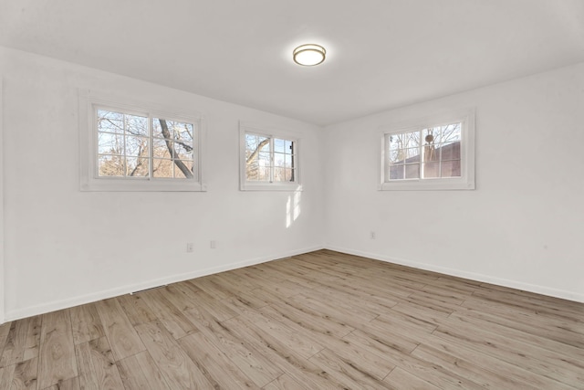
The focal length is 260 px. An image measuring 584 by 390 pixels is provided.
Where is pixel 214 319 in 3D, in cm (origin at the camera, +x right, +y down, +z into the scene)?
(-71, 114, 238)

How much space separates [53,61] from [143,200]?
1604 mm

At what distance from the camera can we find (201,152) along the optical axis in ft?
11.8

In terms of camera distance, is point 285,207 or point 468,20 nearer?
point 468,20

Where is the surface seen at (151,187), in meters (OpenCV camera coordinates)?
(-1.73, -0.09, 3.18)

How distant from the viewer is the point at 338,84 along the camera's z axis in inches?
129

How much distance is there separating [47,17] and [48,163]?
1.29m

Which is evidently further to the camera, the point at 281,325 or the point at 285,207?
the point at 285,207

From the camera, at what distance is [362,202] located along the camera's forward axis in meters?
4.69

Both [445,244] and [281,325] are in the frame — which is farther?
[445,244]

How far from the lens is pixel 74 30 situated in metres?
2.15

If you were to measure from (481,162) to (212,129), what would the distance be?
3.67 metres

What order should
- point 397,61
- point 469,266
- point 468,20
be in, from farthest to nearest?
1. point 469,266
2. point 397,61
3. point 468,20

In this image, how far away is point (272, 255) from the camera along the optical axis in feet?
14.6

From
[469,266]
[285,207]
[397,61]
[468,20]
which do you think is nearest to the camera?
[468,20]

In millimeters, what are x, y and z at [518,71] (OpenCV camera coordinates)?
(2546, -1383, 2906)

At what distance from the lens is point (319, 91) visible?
11.5 ft

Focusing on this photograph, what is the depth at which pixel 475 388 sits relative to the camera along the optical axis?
4.99ft

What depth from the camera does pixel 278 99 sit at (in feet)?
12.4

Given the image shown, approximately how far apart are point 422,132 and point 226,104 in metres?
3.04

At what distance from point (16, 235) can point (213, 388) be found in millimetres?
2384

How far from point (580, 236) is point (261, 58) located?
384 centimetres

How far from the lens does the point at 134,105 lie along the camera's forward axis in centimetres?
306
